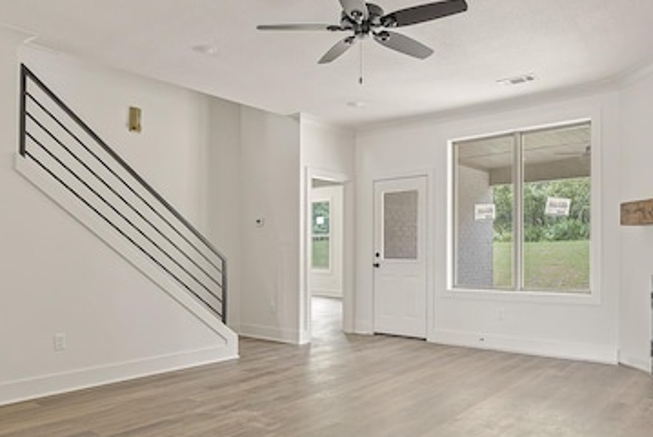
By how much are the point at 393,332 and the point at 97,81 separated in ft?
16.1

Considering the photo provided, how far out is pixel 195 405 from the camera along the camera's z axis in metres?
3.97

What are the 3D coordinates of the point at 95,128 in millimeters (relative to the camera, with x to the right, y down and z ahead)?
(-2669, -1015, 6196)

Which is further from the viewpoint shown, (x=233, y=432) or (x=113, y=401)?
(x=113, y=401)

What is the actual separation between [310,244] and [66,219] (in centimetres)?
314

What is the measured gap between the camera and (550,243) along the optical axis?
6116 millimetres

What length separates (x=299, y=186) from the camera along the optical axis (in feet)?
22.6

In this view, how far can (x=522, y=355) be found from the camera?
19.2 feet

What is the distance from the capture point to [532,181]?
638cm

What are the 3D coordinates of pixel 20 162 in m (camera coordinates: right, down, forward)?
(-2.46, -0.43, 4.30)

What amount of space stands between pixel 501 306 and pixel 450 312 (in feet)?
2.23

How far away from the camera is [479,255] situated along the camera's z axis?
21.9 ft

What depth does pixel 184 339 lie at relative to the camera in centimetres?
538

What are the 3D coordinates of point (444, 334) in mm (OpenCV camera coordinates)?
(1541, 1520, 6701)

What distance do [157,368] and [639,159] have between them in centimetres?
520

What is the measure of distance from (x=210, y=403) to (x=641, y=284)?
423 centimetres

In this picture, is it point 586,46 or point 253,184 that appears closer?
point 586,46

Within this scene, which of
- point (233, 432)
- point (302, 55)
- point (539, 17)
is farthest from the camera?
point (302, 55)

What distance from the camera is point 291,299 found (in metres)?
6.82

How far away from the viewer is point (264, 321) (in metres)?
7.15

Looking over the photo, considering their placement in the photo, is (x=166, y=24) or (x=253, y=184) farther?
(x=253, y=184)

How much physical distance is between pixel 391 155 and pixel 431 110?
0.95 m

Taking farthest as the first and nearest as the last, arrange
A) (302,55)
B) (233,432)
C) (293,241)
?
(293,241), (302,55), (233,432)
